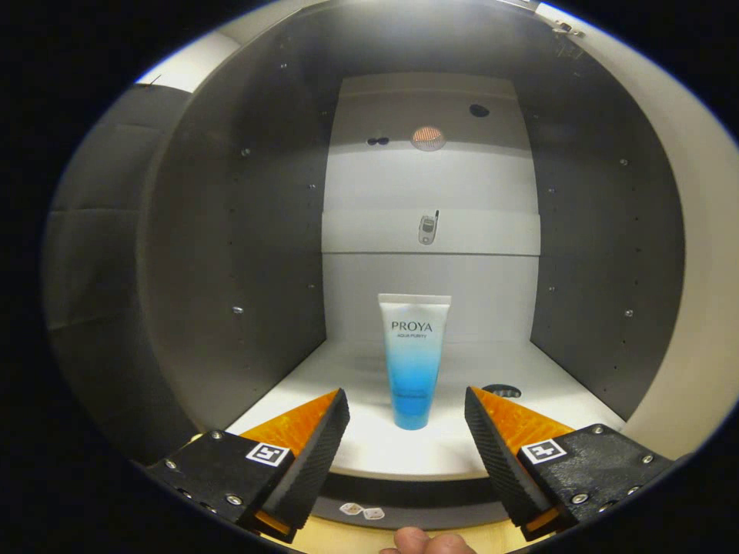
Would you say the cabinet at pixel (234, 231) lies more than 400 mm from where the camera is?
Answer: no
Which sits in front relative to the camera, the tube at pixel (412, 361) or the white bottom shelf at pixel (527, 377)?
Answer: tube
Any idea how far the point at (459, 142) is from the tube at pixel (412, 361) (mm)? Just the number.
Answer: 380
Depth to the point at (459, 142), please. In mm, please. Just the number.
Answer: 335
By how much does the camera's distance to the point at (290, 183) exceed its distance to the point at (613, 221) (mm)? Just the number.
Answer: 134
